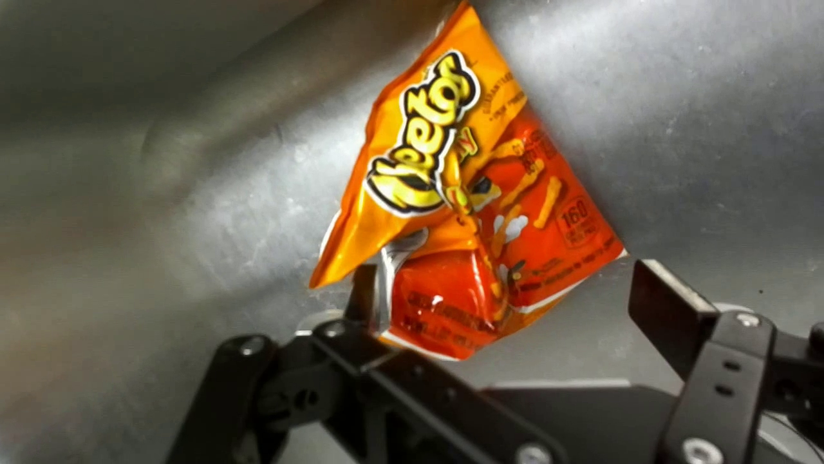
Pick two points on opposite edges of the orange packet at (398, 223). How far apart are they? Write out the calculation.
Actual size ~ 10.1 cm
Opposite edges: (310, 280), (544, 132)
Apparent size = sqrt((544 - 310)**2 + (280 - 132)**2) = 277 px
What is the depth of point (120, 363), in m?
0.18
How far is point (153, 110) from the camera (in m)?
0.20
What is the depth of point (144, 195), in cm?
21.4
